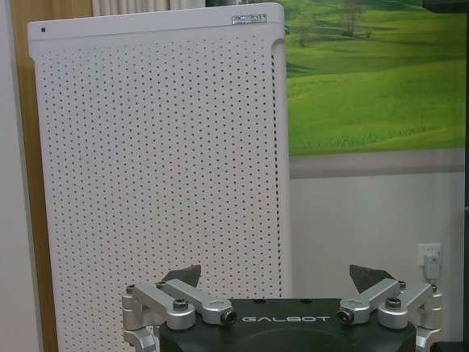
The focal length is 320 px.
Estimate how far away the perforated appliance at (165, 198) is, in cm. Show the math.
Actual size ≈ 55.3 cm
Edge pixels: (47, 208), (289, 188)
Size in the image = √((289 − 47)² + (208 − 188)²) = 243 px
Depth = focal length × actual size / size in the image = 320 × 55.3 / 243 = 72.8 cm
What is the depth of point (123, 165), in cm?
69.4
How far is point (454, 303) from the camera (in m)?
1.177
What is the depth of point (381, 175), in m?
1.164
